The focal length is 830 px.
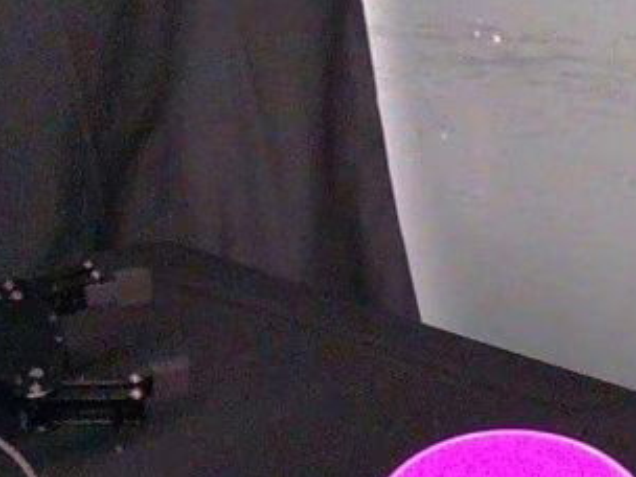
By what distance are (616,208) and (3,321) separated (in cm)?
59.4

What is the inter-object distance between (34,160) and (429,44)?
43.3cm

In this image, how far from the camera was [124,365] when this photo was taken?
657 mm

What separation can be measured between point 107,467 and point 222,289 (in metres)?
0.264

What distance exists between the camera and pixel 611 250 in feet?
2.710

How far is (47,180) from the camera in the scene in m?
0.882

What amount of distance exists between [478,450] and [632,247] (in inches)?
28.03

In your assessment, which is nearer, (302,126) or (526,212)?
(526,212)

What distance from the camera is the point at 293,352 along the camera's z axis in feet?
2.058

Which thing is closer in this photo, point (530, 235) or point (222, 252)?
point (530, 235)

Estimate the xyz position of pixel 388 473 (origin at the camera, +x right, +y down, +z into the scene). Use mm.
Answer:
(41, 135, 469)

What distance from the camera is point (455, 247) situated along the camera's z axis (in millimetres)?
1002

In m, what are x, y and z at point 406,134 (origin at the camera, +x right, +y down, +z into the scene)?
(0.110, -0.126, 1.006)

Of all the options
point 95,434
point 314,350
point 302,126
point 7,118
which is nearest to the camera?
point 95,434

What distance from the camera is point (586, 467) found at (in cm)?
14.8

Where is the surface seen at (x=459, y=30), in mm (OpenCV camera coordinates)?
(155, -228, 896)

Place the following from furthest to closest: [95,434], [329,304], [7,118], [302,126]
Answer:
1. [302,126]
2. [7,118]
3. [329,304]
4. [95,434]

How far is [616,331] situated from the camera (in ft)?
2.798

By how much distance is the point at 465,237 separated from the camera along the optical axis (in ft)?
3.223

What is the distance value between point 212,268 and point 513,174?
33.9 cm

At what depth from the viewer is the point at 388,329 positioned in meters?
0.639

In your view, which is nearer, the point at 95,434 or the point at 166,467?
the point at 166,467

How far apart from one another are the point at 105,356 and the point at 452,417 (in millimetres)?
298
